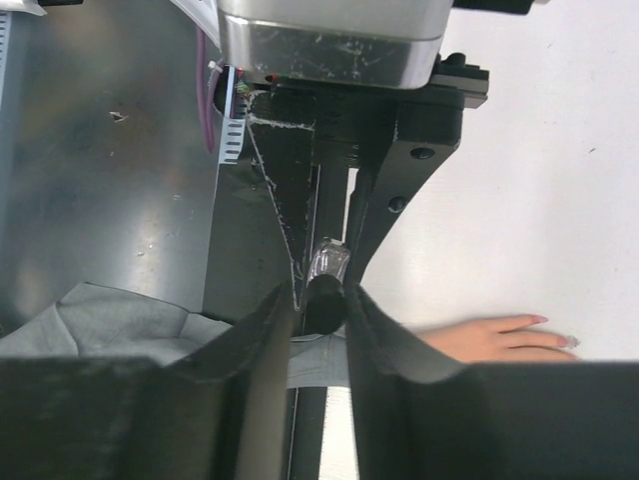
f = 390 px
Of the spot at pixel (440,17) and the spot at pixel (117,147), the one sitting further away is the spot at pixel (117,147).
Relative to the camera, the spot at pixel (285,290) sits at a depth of 135 millimetres.
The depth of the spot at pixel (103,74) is 524 millimetres.
